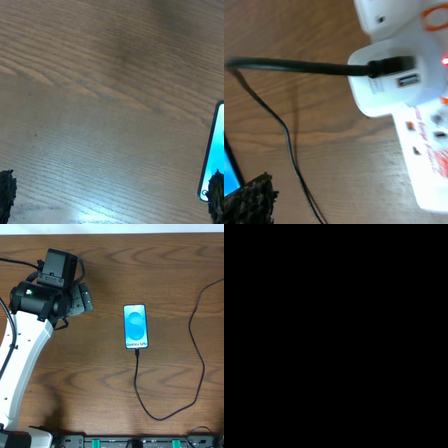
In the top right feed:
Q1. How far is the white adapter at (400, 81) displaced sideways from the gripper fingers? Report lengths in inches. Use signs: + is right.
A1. 0.8

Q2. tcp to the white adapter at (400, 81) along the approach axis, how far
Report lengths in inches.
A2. 2.1

